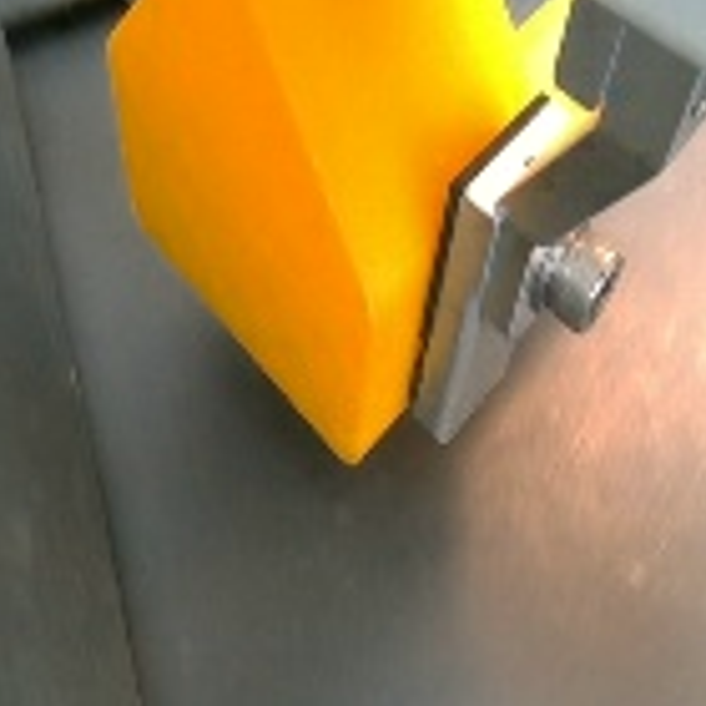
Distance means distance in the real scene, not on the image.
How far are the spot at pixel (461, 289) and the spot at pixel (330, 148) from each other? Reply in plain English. Approximately 25 mm.
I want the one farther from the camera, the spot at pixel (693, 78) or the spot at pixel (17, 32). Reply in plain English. The spot at pixel (17, 32) is the farther one.
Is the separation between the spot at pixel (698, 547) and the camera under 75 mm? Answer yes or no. no
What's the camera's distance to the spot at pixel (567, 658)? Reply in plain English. I'd estimate 138 mm.
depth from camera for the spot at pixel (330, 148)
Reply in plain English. Roughly 116 mm.
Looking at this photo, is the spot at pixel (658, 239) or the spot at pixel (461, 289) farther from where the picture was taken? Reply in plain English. My answer is the spot at pixel (658, 239).
